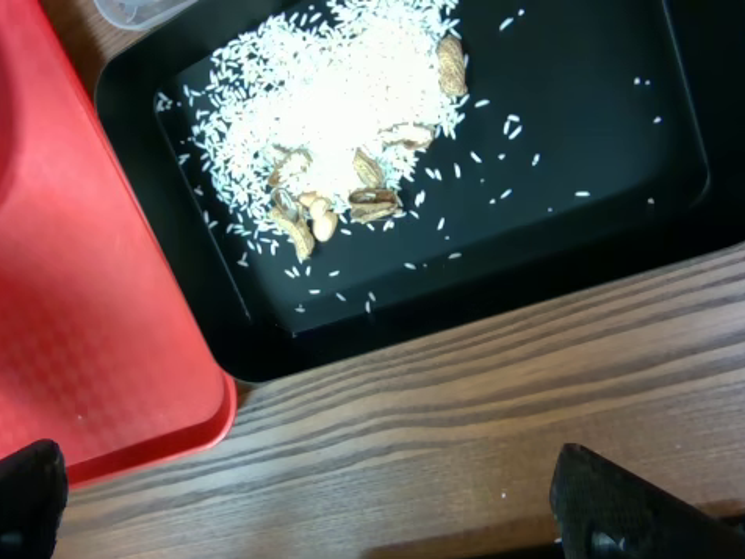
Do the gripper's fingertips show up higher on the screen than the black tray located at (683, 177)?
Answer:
no
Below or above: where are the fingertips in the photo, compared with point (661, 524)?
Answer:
above
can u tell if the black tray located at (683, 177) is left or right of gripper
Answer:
right
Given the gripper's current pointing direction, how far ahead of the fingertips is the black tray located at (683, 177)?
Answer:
16 centimetres
